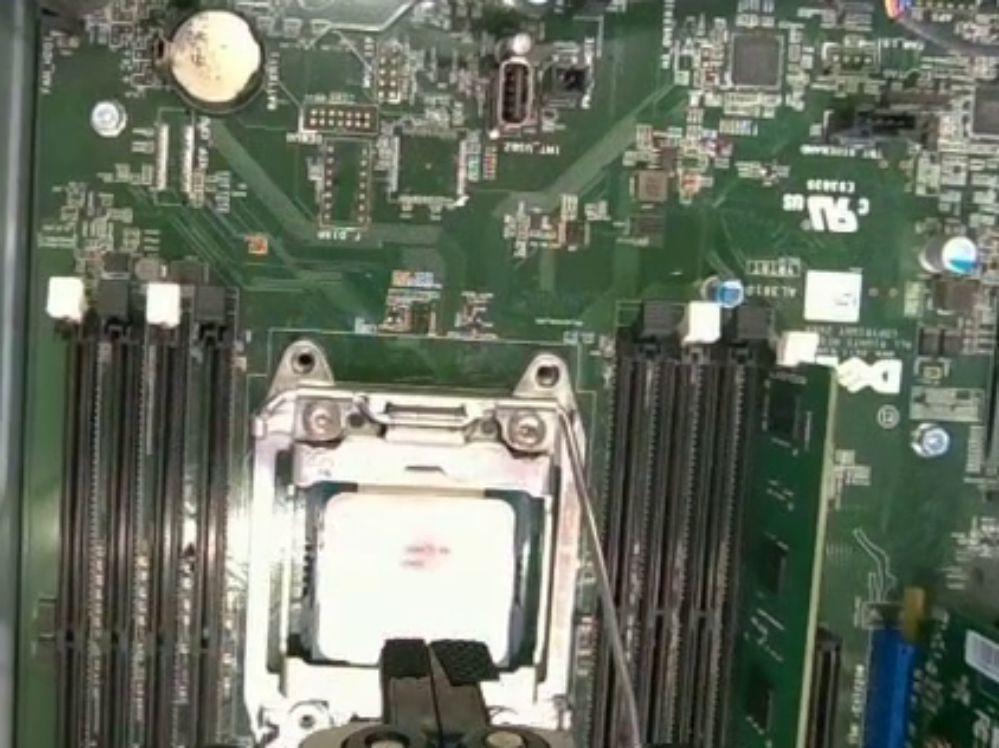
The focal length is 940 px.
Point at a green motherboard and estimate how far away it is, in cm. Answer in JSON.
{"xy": [450, 183], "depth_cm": 21.6}
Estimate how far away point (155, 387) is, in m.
0.213
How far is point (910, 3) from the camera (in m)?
0.217
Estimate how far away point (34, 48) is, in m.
0.211
